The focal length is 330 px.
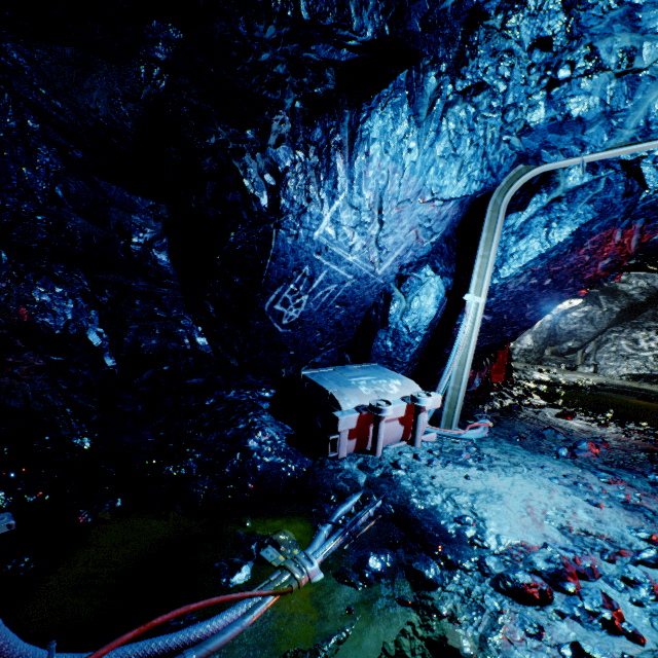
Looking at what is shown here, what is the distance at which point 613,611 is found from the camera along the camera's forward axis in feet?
6.22

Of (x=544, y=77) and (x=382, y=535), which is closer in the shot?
(x=382, y=535)

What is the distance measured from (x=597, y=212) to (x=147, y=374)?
5.79 metres

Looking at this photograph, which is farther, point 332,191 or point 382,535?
point 332,191

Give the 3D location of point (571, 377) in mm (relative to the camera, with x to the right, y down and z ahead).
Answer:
(10562, 2130, 14352)

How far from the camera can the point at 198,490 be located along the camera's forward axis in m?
2.69

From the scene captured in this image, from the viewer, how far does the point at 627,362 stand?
1552 centimetres

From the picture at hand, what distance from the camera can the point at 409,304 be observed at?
4.88m

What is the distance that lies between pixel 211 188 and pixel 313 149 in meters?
1.12

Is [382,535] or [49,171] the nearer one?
[382,535]

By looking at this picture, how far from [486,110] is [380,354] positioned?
3272mm

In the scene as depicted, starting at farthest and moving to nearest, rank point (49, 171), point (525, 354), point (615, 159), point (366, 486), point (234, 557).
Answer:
1. point (525, 354)
2. point (615, 159)
3. point (49, 171)
4. point (366, 486)
5. point (234, 557)

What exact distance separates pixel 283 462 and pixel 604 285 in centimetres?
1986

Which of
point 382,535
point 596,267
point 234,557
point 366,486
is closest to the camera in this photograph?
point 234,557

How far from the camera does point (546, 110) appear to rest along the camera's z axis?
3420 millimetres

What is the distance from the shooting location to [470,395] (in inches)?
265

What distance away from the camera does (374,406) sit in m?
3.54

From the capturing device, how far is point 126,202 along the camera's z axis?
3709 millimetres

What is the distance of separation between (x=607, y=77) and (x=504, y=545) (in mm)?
4174

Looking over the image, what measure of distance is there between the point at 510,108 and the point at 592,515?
4.00m

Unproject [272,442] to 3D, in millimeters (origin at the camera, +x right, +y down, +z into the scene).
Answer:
(-585, 1186, 3434)

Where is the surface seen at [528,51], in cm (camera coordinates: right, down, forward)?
(174, -240, 286)

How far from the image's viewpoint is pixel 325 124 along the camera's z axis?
3.24 metres
